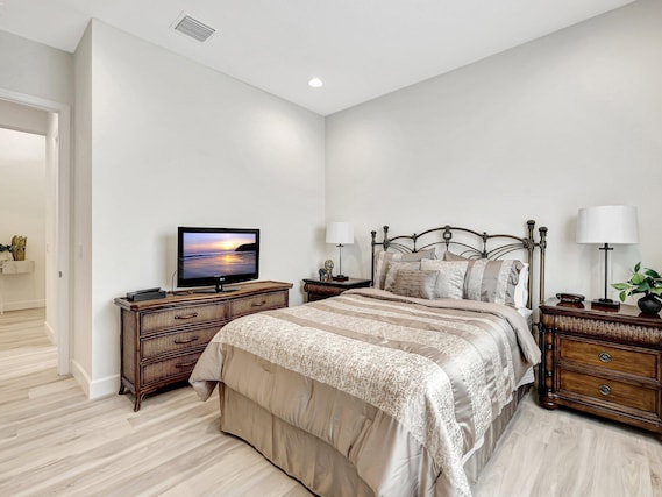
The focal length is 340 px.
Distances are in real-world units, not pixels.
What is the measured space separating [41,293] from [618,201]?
851 centimetres

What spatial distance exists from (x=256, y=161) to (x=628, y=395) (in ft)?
12.9

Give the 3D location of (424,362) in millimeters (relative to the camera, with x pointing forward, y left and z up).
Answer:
(1446, -408, -496)

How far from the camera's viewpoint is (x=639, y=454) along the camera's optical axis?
192cm

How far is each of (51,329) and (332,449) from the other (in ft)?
14.6

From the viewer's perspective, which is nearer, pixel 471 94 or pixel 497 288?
pixel 497 288

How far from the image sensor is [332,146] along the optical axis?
4718 mm

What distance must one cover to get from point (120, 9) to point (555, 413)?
4.51 m

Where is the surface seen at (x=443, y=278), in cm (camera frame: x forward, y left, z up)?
(280, -96, -26)

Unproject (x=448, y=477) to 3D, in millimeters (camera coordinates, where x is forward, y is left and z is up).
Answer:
(1226, -437, -848)

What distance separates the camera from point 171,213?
3.29 metres

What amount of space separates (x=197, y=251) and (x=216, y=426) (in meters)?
1.49

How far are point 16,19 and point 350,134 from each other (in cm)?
325

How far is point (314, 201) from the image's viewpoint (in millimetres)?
4685

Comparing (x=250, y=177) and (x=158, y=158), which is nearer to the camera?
(x=158, y=158)

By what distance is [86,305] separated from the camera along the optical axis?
9.76ft

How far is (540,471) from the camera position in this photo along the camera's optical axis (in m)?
1.79

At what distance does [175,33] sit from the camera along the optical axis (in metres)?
2.95

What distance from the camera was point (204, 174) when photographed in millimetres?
3513

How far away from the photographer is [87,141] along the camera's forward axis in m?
2.90

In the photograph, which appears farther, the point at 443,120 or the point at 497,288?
the point at 443,120

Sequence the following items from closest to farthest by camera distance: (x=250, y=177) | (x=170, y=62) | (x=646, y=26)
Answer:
1. (x=646, y=26)
2. (x=170, y=62)
3. (x=250, y=177)

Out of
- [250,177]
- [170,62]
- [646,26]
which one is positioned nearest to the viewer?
[646,26]
